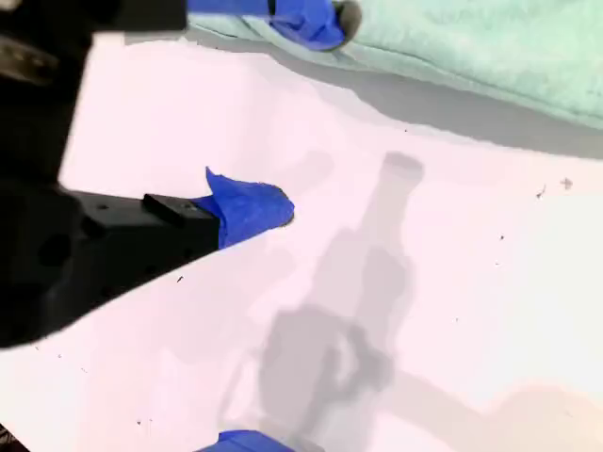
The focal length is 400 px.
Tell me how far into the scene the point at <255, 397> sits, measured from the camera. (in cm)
17.0
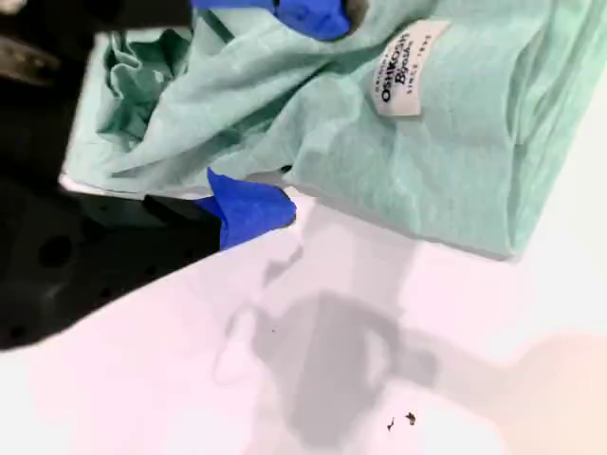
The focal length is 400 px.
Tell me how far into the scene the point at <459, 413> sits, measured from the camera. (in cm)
11.4
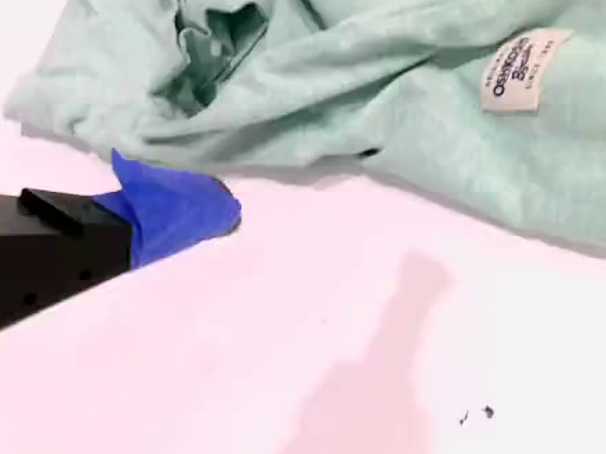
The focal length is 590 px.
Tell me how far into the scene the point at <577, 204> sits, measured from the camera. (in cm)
16.4
